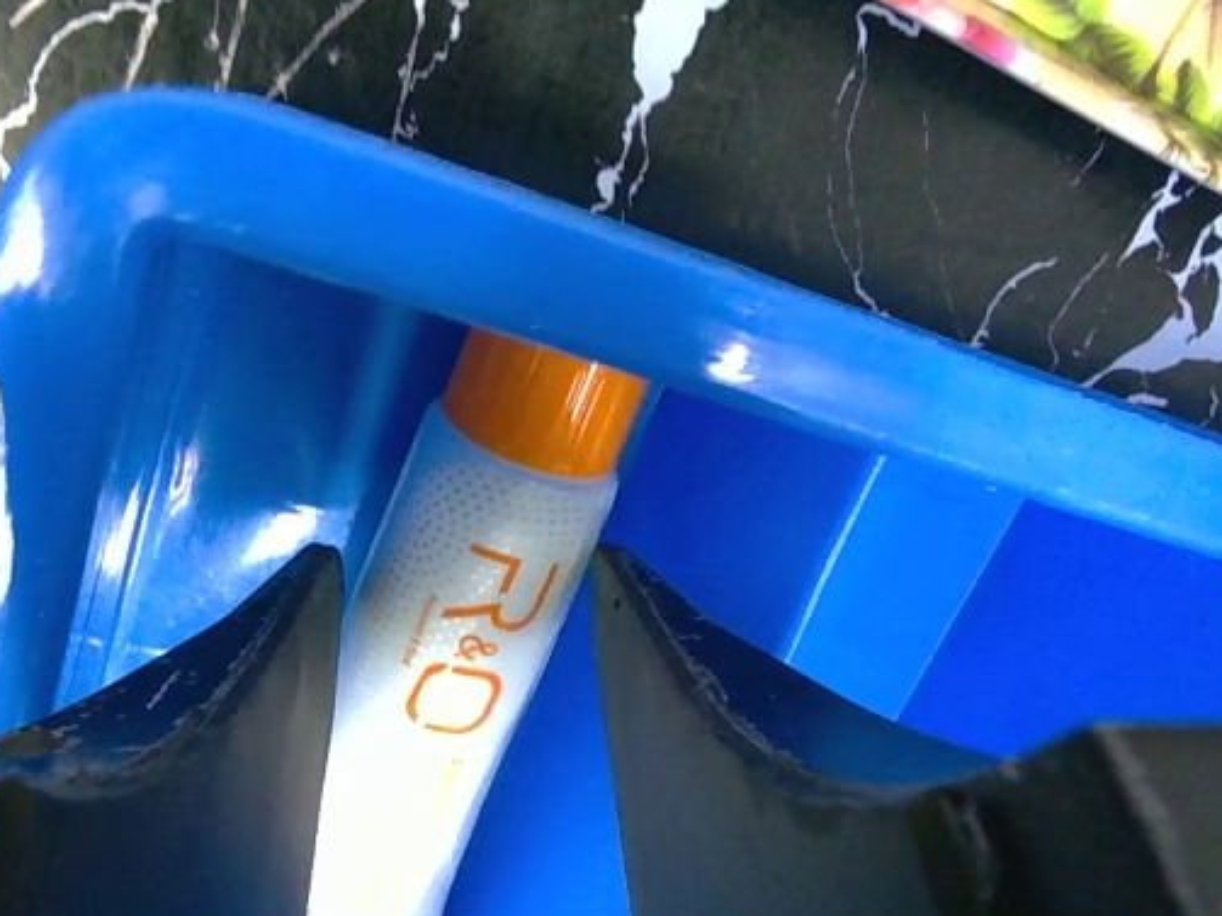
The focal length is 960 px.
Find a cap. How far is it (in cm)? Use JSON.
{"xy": [550, 411], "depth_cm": 15.0}
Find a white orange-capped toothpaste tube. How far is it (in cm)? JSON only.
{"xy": [506, 489], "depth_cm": 15.3}
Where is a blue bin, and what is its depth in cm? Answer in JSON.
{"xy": [232, 285], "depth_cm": 15.1}
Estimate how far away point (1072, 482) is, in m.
0.115
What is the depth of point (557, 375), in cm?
14.8
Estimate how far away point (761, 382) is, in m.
0.101
